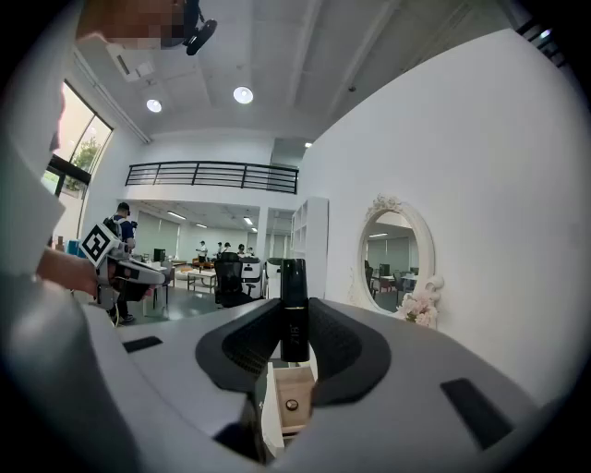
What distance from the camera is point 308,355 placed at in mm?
94

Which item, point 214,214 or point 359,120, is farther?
point 214,214

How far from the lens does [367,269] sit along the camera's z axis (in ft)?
2.783

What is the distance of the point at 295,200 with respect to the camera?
372.6 cm

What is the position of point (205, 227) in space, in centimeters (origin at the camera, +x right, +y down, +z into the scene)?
(-427.0, -28.1, 593.3)

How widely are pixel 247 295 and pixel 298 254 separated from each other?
1136mm

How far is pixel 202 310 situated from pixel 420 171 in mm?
3335

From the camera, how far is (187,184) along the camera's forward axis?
10.590 ft

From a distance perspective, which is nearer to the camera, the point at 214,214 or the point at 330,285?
the point at 330,285

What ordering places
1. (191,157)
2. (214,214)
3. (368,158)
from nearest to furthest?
1. (368,158)
2. (191,157)
3. (214,214)

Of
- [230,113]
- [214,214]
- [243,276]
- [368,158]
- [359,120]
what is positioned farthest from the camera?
[214,214]

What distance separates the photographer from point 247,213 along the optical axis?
4551 mm

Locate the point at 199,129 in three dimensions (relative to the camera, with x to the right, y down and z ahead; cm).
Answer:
(-315.0, -335.7, 338.4)

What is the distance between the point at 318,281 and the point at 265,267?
1852mm

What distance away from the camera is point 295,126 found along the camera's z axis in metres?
3.738

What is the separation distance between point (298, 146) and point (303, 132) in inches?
20.47

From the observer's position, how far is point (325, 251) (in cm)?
151.6

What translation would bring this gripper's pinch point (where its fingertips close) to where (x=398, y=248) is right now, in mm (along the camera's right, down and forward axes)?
(530, 21, 525)

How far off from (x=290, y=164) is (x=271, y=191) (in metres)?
2.031

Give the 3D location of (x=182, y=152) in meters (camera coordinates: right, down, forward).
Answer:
(-3.753, -2.659, 3.493)

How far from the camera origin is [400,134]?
1.875 feet

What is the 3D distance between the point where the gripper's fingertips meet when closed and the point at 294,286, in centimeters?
1.2

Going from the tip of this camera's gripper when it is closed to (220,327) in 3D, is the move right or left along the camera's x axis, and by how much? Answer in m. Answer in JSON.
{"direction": "left", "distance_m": 0.033}

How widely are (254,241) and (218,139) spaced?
13.676 ft

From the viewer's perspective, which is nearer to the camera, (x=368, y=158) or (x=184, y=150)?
(x=368, y=158)

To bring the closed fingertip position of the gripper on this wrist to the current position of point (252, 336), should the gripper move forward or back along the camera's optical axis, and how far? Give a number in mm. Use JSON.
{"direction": "back", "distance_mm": 35}

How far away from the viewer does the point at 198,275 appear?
3154 mm
